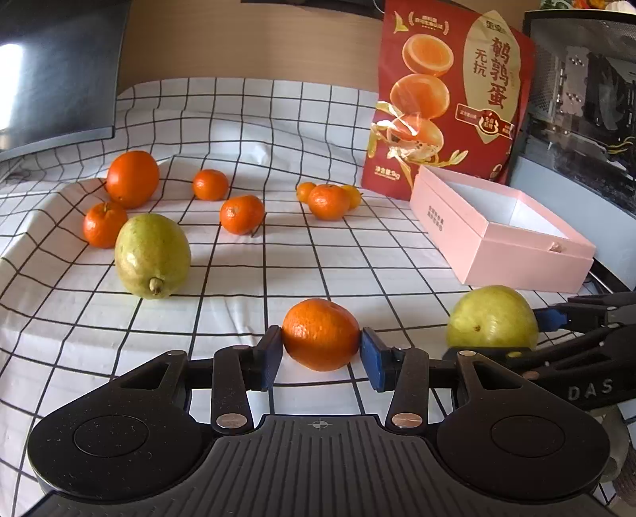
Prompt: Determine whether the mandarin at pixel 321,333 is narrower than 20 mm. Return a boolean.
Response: False

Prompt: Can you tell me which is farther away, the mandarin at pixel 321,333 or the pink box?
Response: The pink box

